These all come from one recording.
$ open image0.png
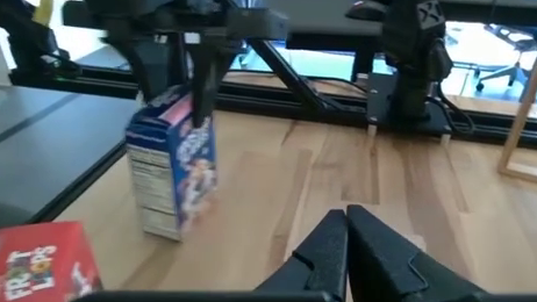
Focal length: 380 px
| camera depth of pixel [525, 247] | 34.7 centimetres |
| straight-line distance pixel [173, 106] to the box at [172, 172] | 5.5 centimetres |
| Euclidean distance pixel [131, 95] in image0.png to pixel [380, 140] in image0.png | 40.0 centimetres |
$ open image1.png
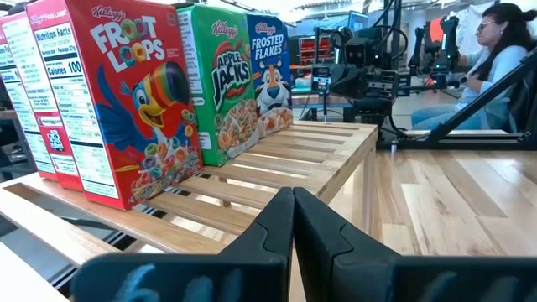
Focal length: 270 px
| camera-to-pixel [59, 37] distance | 13.9 centimetres |
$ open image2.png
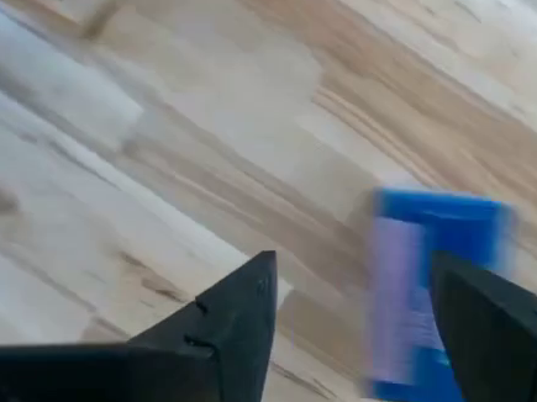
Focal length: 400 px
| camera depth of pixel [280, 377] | 26.7 centimetres |
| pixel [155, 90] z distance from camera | 26.8 centimetres |
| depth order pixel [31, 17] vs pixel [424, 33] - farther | Pixel [31, 17] |
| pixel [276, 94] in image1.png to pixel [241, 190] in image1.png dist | 15.1 centimetres |
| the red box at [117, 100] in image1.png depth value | 15.3 centimetres |
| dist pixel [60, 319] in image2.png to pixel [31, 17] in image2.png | 20.3 centimetres |
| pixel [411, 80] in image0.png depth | 51.6 centimetres |
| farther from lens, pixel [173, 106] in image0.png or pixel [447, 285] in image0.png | Pixel [173, 106] in image0.png |
